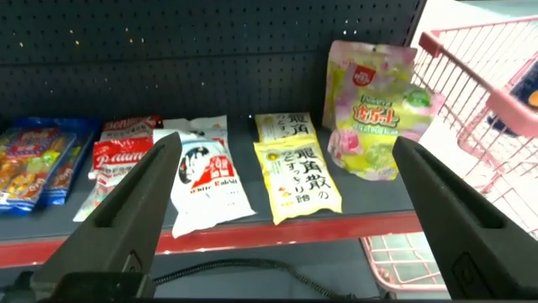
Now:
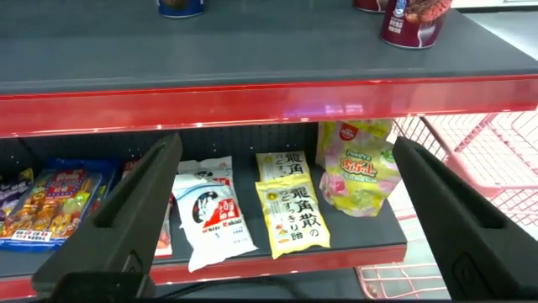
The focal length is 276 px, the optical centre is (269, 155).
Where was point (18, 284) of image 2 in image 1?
out of view
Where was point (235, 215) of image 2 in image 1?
[230, 174]
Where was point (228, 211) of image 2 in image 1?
[220, 169]
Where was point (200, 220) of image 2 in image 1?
[188, 180]
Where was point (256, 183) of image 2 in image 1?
[255, 144]
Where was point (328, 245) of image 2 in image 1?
[339, 209]
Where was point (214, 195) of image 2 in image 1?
[205, 151]
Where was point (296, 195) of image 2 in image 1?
[301, 155]
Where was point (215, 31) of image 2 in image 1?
out of view
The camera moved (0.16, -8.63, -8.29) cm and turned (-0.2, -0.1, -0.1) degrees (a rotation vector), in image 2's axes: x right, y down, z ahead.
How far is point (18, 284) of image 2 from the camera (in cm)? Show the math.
In image 1: out of view, so can't triangulate
Depth by eye ≈ 48.8 cm
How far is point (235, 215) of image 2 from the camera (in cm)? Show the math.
In image 1: (230, 174)
Lens distortion: small
With the camera's turn undone = (230, 174) rotated by (0.2, 0.1, 0.1) degrees = (230, 173)
Shift in y = 173 - 215 = -42 px
Pixels from centre = 173 - 155 = 18 px
Depth = (focal length * move down - pixels from centre * move ahead) / shift = (276 * (-8.63) - 18 * (-8.29)) / (-42) = (-2381.88 - (-149.22)) / (-42) = -2232.66 / (-42) = 53.2 cm
